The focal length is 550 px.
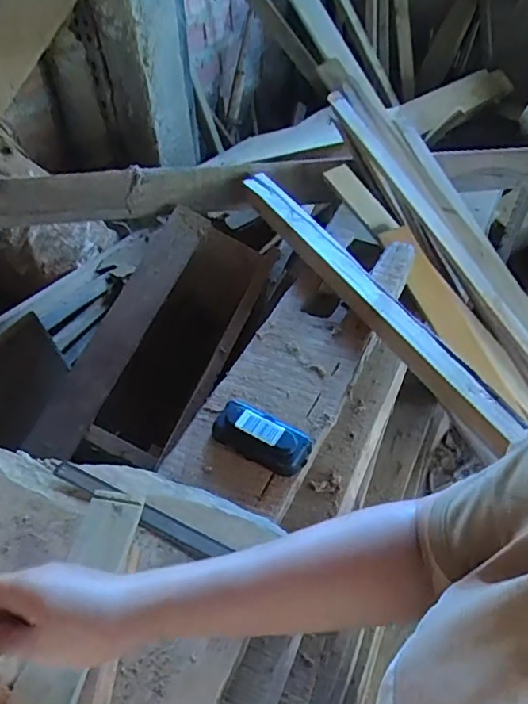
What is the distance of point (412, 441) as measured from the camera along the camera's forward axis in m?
0.948

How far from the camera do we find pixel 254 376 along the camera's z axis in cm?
67.2

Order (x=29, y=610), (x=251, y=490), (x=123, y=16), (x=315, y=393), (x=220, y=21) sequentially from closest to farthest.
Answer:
(x=29, y=610), (x=251, y=490), (x=315, y=393), (x=123, y=16), (x=220, y=21)

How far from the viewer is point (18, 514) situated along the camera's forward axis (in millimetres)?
547

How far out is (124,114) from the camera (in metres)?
1.376

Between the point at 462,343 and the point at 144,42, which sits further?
the point at 144,42

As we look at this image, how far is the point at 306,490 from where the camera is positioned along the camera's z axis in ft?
2.238

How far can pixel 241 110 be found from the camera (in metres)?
2.191

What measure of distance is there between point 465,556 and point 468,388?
32.2 centimetres

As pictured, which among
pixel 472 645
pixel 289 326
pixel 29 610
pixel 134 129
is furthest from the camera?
pixel 134 129

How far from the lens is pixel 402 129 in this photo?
39.23 inches

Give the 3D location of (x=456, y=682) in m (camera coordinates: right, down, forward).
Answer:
(0.083, 0.142, 0.235)

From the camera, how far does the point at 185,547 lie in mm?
512

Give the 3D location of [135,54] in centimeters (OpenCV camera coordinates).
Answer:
(-29.1, -67.7, 124.1)

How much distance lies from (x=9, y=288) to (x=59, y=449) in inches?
20.05

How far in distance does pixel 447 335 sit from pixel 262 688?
0.564 metres

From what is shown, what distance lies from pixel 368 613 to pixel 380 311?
40.5 centimetres

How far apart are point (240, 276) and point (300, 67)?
5.242ft

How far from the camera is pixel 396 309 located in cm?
69.1

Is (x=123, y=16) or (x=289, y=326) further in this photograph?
(x=123, y=16)

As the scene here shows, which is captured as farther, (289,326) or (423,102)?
(423,102)

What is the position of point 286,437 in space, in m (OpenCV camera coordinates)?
(0.024, 0.092, 0.586)

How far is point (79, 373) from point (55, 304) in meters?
0.359
